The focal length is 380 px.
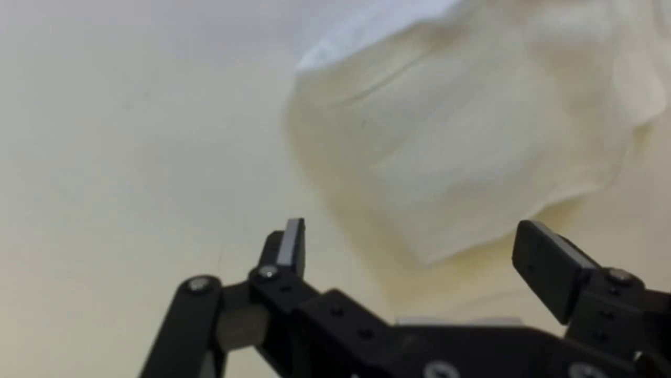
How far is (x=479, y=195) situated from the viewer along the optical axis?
0.876 feet

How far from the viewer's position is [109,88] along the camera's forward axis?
20.7 cm

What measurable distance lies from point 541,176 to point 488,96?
71 millimetres

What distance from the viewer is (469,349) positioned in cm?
8.8

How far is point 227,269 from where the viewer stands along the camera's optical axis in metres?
0.271

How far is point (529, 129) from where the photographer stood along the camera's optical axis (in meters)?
0.250

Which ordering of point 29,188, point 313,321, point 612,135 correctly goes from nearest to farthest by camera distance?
point 313,321 → point 29,188 → point 612,135

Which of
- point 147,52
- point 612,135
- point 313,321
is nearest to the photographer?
point 313,321

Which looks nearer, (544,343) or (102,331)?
(544,343)

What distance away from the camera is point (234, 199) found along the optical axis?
247mm

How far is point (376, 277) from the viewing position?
29.4cm

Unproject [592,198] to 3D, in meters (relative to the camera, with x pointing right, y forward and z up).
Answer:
(0.189, 0.285, -0.007)

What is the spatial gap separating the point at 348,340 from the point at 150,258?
21.9cm

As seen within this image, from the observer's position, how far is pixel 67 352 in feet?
0.938

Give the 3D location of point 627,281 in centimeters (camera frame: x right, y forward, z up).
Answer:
(8.7, 11.5, -2.7)

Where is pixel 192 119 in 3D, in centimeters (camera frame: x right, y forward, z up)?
(-8.3, 22.0, 4.0)

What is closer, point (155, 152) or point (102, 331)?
point (155, 152)

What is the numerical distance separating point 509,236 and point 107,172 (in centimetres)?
27.7

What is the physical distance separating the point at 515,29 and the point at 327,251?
0.598 ft

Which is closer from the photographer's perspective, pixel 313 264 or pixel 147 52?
pixel 147 52

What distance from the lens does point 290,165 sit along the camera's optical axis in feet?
0.791

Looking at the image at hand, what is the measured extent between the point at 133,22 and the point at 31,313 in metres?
0.214

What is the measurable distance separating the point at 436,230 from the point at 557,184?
88 mm
